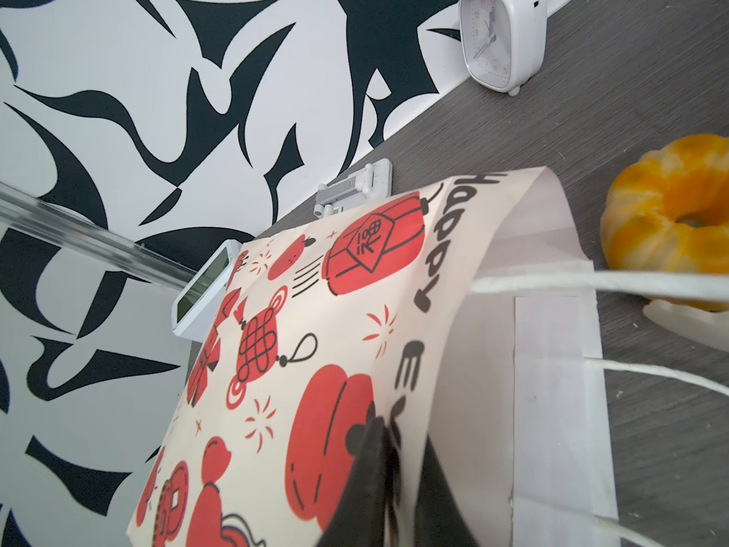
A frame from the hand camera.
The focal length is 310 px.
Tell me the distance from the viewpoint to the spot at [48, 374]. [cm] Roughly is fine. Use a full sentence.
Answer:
Seen from the camera, the spot at [48, 374] lies at a depth of 42 centimetres.
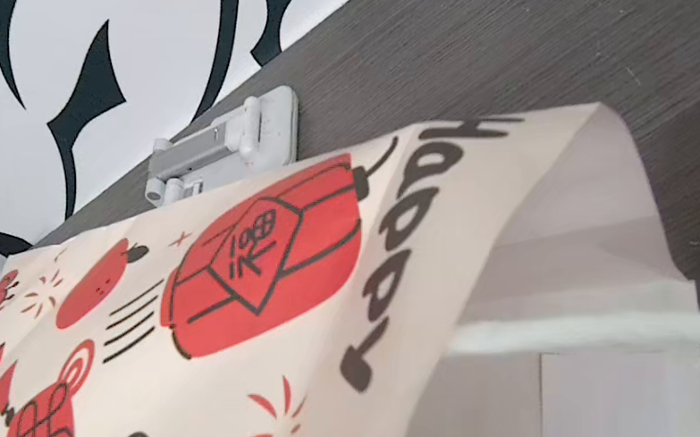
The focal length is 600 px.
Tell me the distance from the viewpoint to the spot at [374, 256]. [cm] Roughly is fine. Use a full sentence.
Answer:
Seen from the camera, the spot at [374, 256] lies at a depth of 11 centimetres.
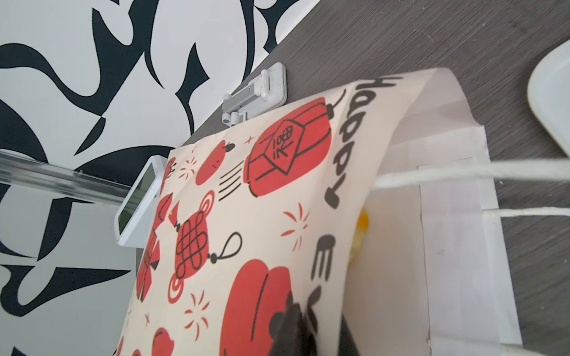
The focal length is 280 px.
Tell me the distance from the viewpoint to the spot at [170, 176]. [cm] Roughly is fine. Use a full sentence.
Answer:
Seen from the camera, the spot at [170, 176] lies at a depth of 25 centimetres.
